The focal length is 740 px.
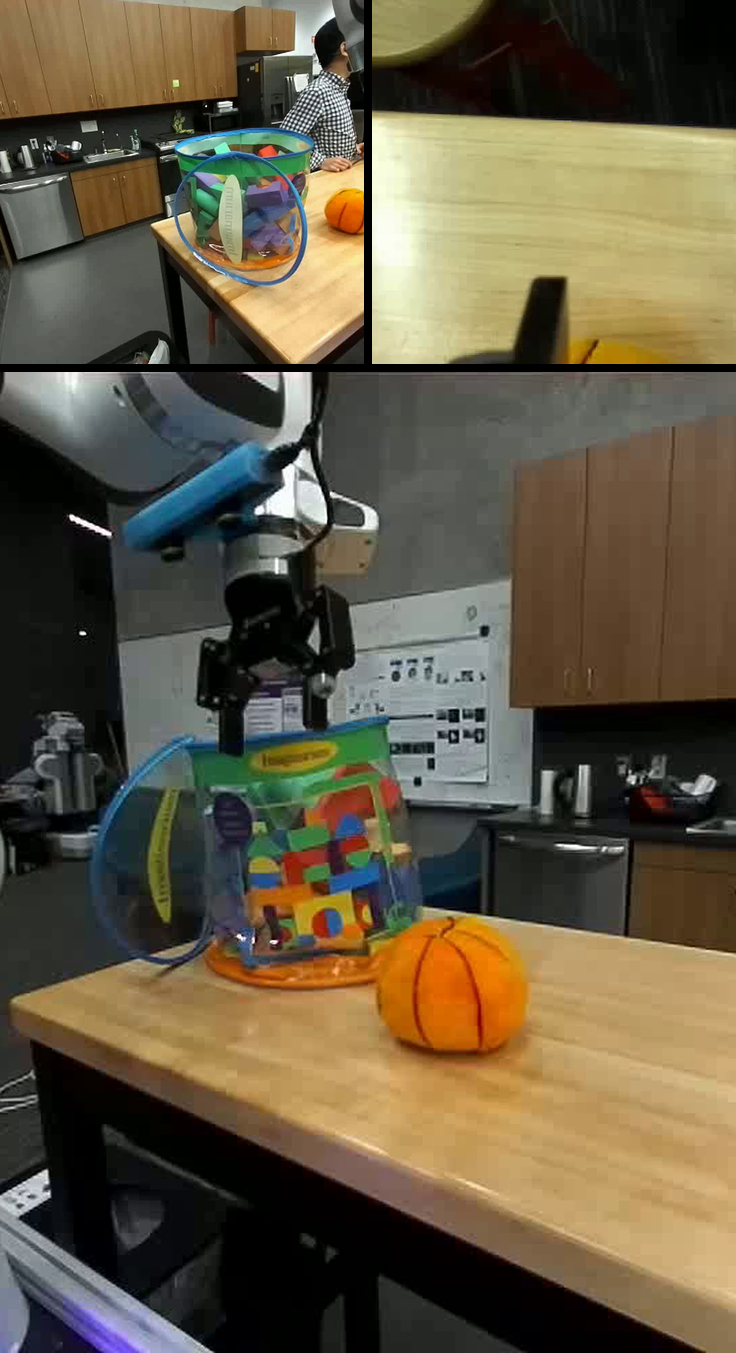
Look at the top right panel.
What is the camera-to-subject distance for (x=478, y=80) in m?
1.385

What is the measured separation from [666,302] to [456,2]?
1.934ft

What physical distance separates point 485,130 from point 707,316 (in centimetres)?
17.8

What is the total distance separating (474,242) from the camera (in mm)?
474

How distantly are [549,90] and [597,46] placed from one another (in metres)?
0.123

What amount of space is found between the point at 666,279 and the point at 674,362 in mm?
50

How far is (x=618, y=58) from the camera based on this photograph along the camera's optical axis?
1408 millimetres

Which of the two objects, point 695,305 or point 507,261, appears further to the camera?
point 507,261

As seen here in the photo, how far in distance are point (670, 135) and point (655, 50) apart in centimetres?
98.3

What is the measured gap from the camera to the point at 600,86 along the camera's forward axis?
4.132 ft

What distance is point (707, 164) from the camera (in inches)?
16.82

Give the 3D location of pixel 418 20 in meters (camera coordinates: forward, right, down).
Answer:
(0.933, -0.160, -0.194)

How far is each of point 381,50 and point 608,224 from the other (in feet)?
1.927

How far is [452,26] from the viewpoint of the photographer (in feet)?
3.018

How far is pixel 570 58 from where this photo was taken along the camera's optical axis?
1.151 metres

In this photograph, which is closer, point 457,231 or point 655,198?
point 655,198

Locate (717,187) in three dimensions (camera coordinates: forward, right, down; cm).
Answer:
(42.5, 9.6, 0.3)

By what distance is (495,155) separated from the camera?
1.539ft

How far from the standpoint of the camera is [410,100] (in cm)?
154.2

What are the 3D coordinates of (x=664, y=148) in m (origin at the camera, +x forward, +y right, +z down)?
(0.435, 0.066, -0.020)
